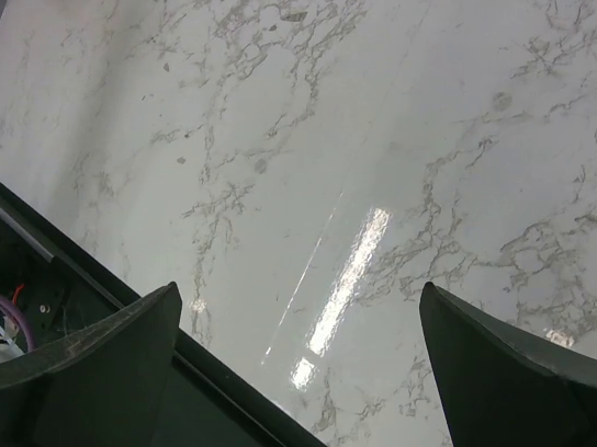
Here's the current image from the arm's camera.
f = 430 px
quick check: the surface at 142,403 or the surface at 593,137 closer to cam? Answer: The surface at 142,403
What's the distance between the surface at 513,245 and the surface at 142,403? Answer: 24.8 centimetres
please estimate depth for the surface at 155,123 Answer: 44.4 centimetres
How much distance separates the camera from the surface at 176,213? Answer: 41.6 centimetres
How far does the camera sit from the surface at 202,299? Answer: 38.9 centimetres
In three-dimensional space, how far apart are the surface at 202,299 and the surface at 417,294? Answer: 19.4 centimetres
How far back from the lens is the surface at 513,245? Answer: 27.8 centimetres
